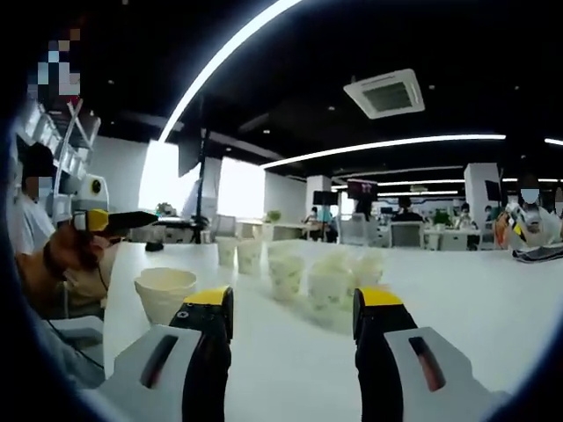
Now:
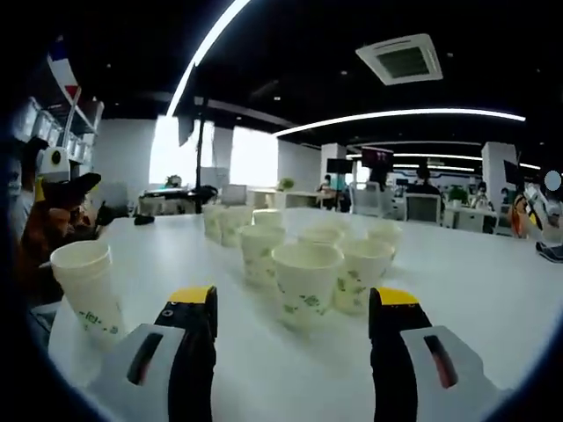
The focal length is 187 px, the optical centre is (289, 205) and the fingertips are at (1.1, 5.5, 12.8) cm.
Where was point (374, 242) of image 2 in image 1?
[362, 265]
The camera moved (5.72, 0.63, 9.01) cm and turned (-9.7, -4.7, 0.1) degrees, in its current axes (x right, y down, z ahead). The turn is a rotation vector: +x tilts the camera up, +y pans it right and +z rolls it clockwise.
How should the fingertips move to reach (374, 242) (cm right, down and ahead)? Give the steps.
Match in image 1: (362, 265)
Lens distortion: too large to triangulate
Depth ≈ 22.6 cm
Right of the camera ≈ 11.2 cm
Down from the camera ≈ 4.9 cm
Offset = (right, down, depth) - fingertips = (11.2, 4.9, 22.6) - (1.1, 5.5, 12.8) = (10.1, -0.6, 9.8) cm
Would the fingertips close on that exact spot? no
